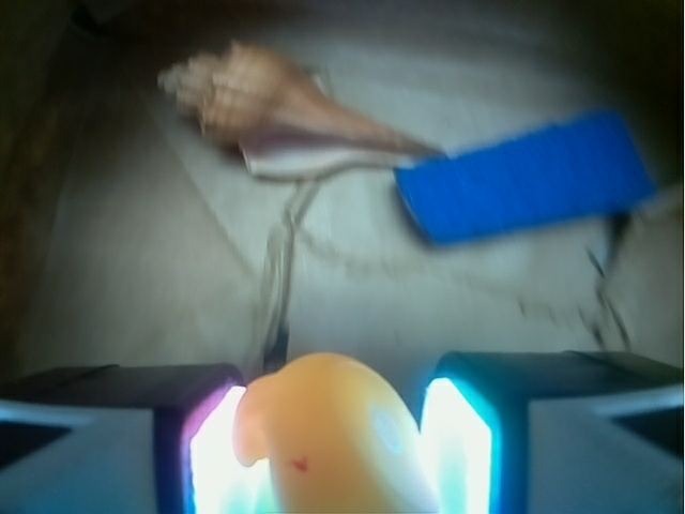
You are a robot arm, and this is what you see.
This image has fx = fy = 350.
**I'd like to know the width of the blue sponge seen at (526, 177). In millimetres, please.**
25 mm.

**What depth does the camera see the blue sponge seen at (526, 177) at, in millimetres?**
93 mm.

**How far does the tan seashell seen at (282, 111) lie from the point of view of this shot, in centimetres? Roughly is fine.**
10 cm.

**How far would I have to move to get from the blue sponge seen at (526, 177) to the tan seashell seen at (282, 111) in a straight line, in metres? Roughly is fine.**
0.07 m.

